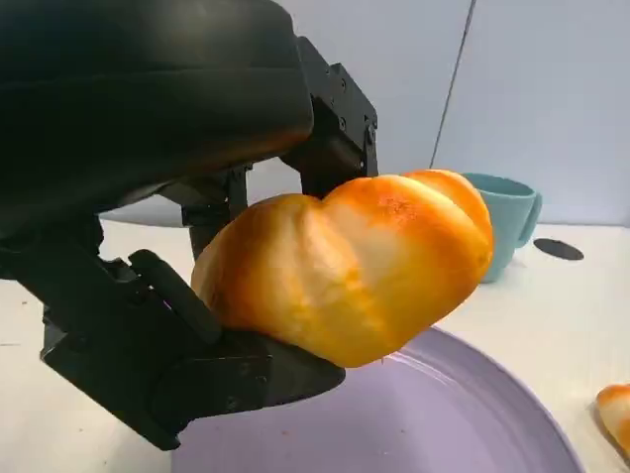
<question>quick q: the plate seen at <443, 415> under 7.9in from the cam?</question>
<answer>no</answer>
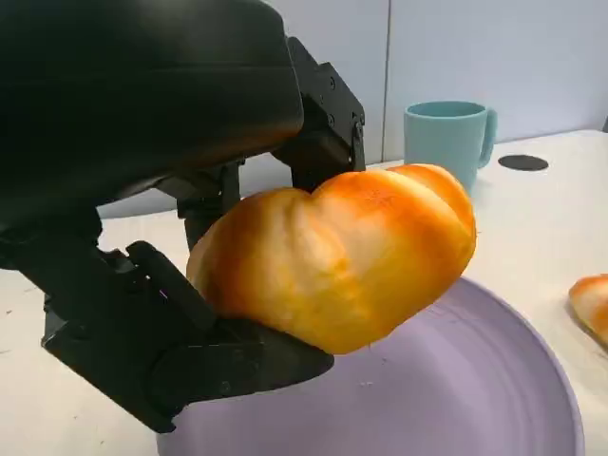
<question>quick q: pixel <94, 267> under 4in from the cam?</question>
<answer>yes</answer>
